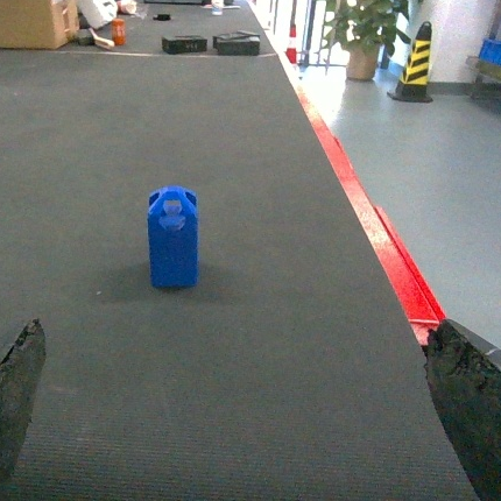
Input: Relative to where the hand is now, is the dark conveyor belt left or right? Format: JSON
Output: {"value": "right"}
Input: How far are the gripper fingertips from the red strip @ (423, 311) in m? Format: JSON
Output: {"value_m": 0.393}
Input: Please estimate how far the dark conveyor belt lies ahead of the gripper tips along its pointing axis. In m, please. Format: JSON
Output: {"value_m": 0.175}
